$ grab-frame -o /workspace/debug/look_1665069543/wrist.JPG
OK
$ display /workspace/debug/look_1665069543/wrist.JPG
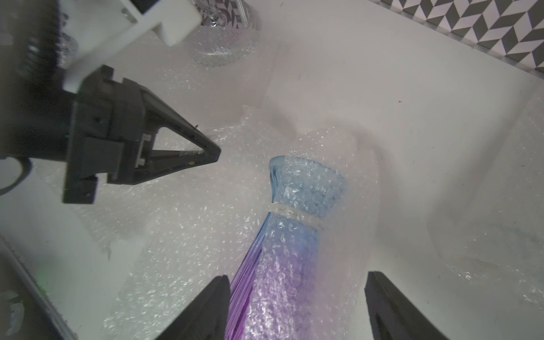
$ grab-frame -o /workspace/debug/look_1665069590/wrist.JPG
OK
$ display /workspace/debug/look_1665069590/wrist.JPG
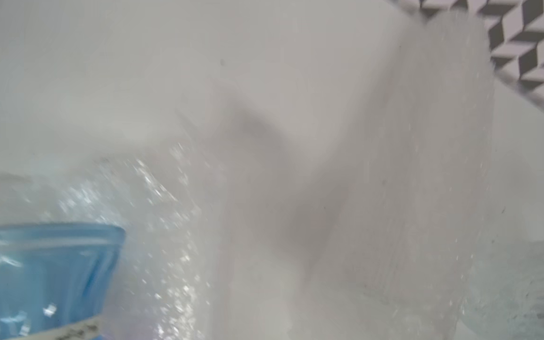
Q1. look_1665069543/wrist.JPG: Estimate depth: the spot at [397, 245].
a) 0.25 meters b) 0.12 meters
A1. a)

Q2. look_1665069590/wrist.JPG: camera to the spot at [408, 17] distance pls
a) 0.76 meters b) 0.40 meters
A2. b)

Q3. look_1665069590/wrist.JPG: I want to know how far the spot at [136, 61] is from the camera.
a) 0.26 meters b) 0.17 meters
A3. a)

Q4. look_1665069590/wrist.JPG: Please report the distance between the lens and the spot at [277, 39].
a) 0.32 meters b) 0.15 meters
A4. a)

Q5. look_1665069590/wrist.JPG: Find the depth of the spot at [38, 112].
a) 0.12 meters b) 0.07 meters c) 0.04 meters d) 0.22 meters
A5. d)

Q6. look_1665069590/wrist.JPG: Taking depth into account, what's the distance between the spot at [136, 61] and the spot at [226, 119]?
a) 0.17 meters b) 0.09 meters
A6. b)

